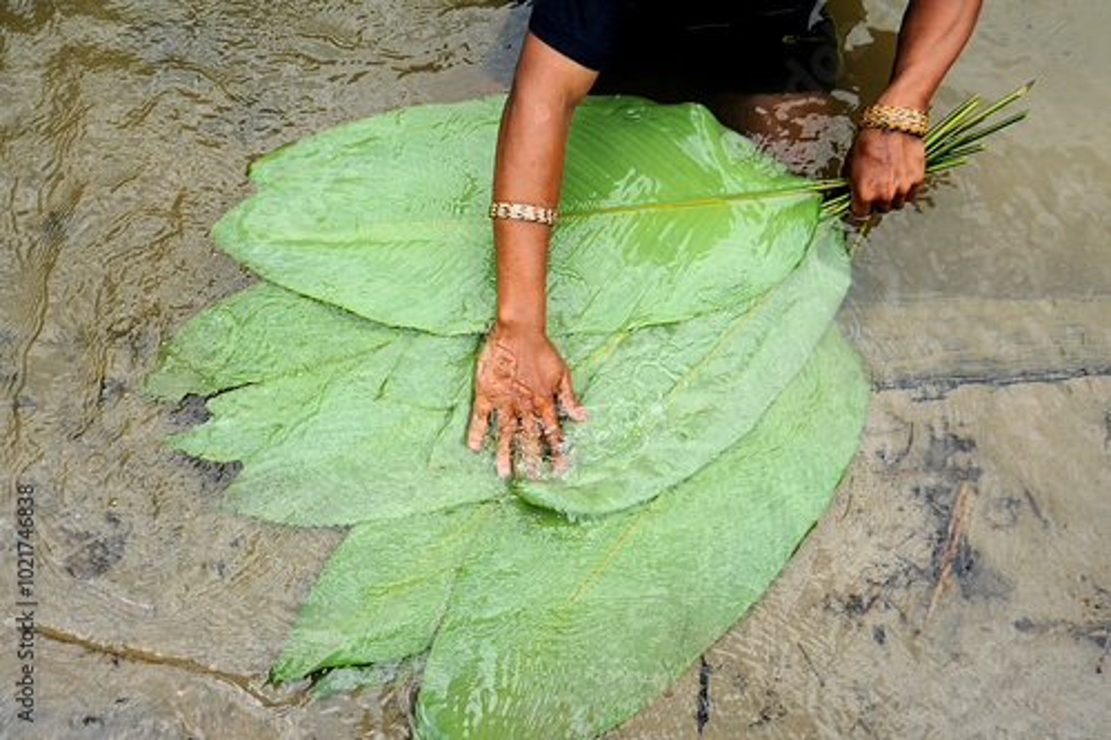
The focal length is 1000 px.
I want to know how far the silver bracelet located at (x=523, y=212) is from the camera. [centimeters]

93.3cm

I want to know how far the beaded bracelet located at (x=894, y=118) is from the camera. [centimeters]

104.3cm

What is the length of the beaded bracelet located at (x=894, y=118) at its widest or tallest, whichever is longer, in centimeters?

7.0cm

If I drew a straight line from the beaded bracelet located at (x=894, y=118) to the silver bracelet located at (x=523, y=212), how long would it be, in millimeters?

416mm

